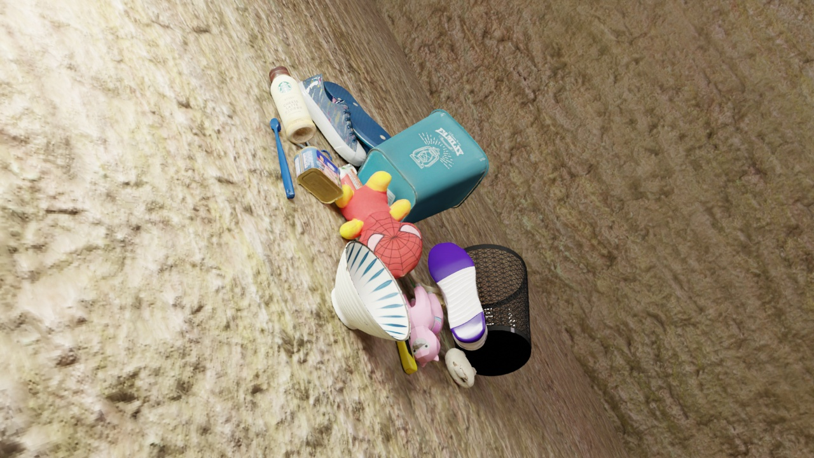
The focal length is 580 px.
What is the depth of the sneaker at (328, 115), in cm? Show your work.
Opposite edges: (306, 79), (362, 163)
Actual size across the line of sight ≈ 22.5 cm
Size in the image = √((362 − 306)² + (163 − 79)²) = 101 px
Distance from the camera = focal length × actual size / size in the image = 580 × 22.5 / 101 = 129.2 cm
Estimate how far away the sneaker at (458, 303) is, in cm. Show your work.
Opposite edges: (441, 242), (480, 348)
Actual size across the line of sight ≈ 23.4 cm
Size in the image = √((480 − 441)² + (348 − 242)²) = 113 px
Distance from the camera = focal length × actual size / size in the image = 580 × 23.4 / 113 = 120.1 cm
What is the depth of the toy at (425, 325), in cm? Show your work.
Opposite edges: (419, 285), (424, 365)
Actual size across the line of sight ≈ 15.6 cm
Size in the image = √((424 − 419)² + (365 − 285)²) = 80 px
Distance from the camera = focal length × actual size / size in the image = 580 × 15.6 / 80 = 113.1 cm
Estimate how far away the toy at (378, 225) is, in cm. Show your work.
Opposite edges: (389, 173), (389, 271)
Actual size across the line of sight ≈ 18.7 cm
Size in the image = 271 − 173 = 98 px
Distance from the camera = focal length × actual size / size in the image = 580 × 18.7 / 98 = 110.7 cm
